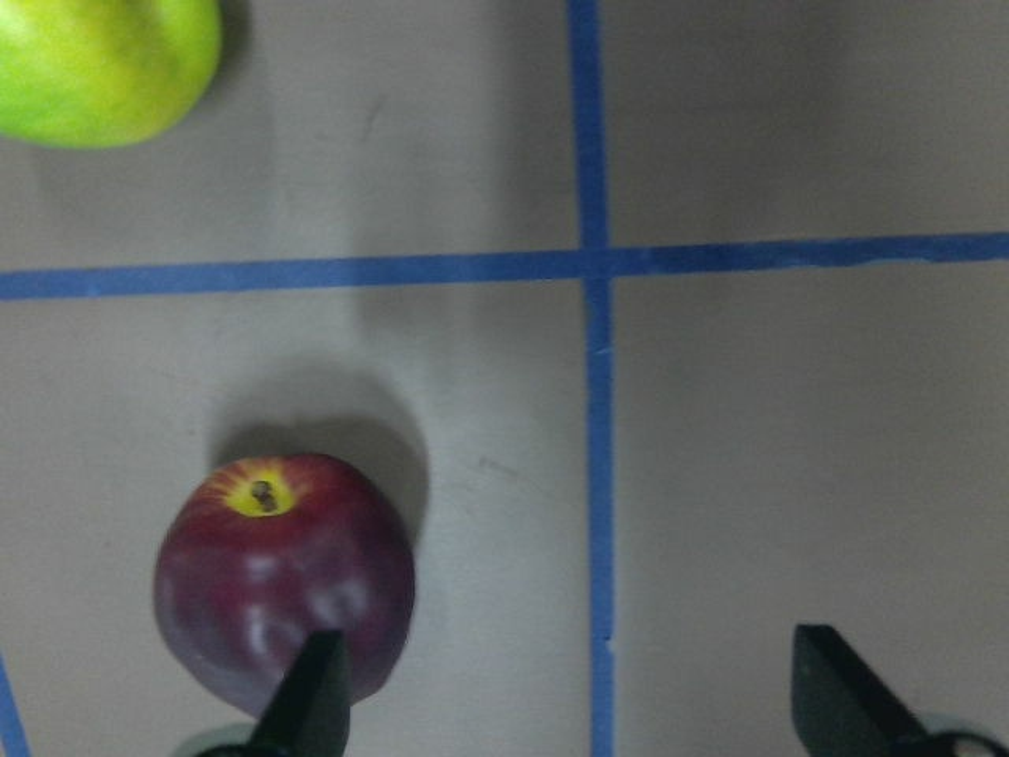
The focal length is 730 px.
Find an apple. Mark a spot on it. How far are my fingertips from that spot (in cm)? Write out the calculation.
Where the fingertips would meet: pixel (565, 643), depth: about 16.0 cm
Apple: pixel (286, 548), depth: about 21.1 cm
Ahead = object depth - fingertip depth = 21.1 - 16.0 = 5.1 cm
Right of the fingertips: about -7.7 cm
Down from the fingertips: about -0.9 cm
Total distance = sqrt(ahead^2 + right^2 + down^2) = sqrt(5.1^2 + (-7.7)^2 + (-0.9)^2) = 9.3 cm
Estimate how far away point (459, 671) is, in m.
0.28
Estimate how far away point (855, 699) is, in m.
0.12
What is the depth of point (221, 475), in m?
0.23
